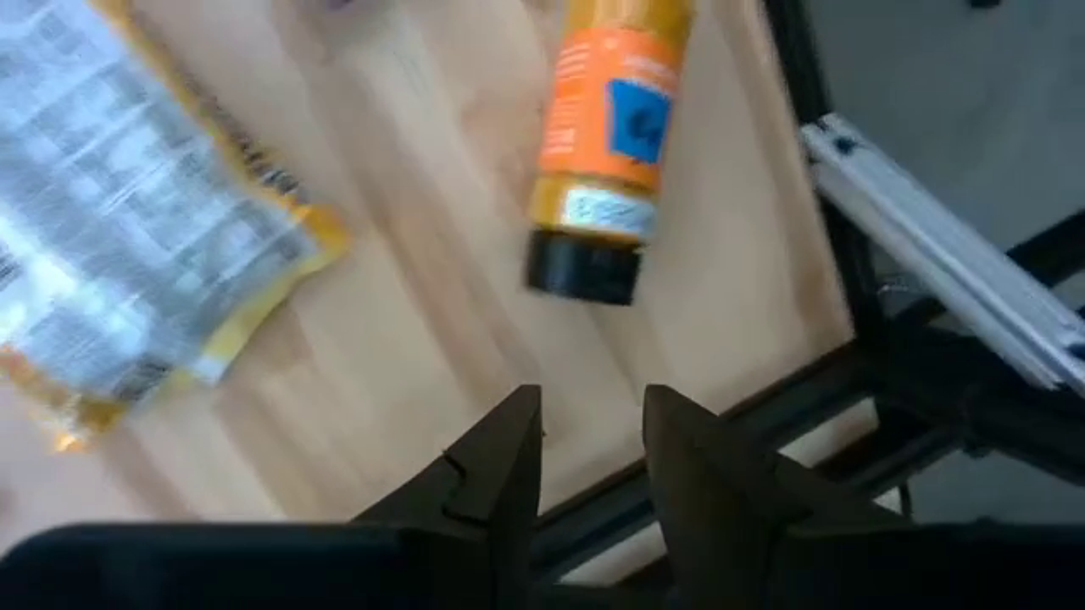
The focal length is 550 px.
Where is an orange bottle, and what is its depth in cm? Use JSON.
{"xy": [623, 49], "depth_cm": 18.3}
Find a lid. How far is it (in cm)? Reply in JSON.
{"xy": [582, 268], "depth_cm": 19.1}
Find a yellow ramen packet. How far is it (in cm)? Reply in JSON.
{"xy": [166, 234], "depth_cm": 16.3}
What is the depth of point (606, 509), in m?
0.246
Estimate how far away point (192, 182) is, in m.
0.164
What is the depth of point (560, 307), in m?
0.238
